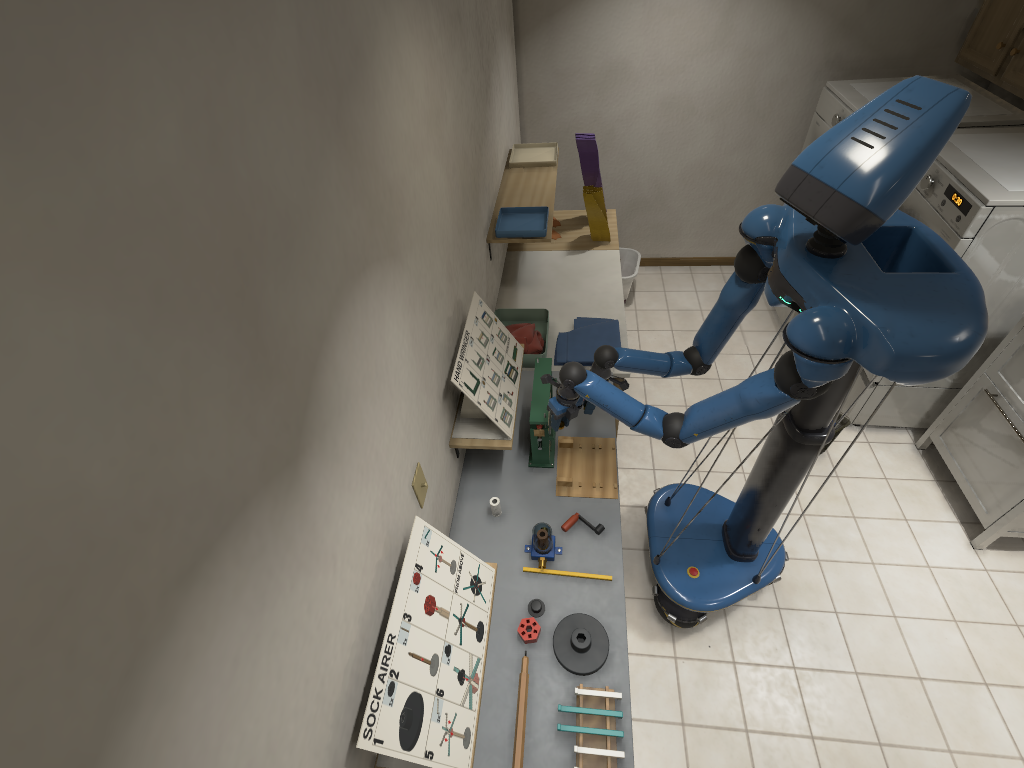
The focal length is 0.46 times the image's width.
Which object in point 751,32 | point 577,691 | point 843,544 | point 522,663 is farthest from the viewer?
point 751,32

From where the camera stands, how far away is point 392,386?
1.075m

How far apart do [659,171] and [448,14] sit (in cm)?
232.4

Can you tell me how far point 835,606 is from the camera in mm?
2114

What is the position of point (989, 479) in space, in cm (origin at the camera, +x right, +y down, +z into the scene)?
(208.1, 41.6, 216.1)

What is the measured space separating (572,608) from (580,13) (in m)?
3.103

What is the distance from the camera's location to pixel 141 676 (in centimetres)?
45.7

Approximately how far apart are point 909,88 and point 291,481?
49.45 inches

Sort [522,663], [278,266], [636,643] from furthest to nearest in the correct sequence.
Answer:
[636,643] → [522,663] → [278,266]

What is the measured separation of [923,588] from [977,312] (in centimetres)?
182.3

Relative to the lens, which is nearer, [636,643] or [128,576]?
[128,576]

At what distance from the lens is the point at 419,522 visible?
3.607 ft

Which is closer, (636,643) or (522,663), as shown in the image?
(522,663)

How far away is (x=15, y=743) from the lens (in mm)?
354

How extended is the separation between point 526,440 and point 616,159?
243.5 cm

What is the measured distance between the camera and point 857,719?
1840 mm

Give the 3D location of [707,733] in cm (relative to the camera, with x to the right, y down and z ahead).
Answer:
(72.7, 130.0, 184.5)

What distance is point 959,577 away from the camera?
7.075 ft

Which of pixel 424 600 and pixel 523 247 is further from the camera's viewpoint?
pixel 523 247

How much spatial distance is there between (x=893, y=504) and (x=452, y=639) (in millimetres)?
2397

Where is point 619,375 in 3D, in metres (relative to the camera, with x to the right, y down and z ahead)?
(0.447, -0.035, 2.062)

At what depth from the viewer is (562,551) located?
4.990ft

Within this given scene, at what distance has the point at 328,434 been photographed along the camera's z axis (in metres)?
0.798
